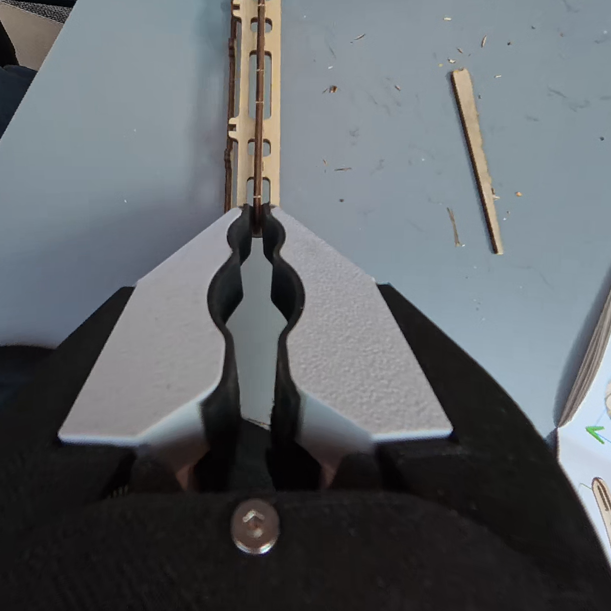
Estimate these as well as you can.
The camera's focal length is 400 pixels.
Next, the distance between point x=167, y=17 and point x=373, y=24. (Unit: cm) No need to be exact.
11
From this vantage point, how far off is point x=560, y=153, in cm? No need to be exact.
21
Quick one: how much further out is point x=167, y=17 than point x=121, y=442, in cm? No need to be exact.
11
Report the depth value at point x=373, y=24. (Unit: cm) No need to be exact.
20
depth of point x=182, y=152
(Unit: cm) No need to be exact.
18
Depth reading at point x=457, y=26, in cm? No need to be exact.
20
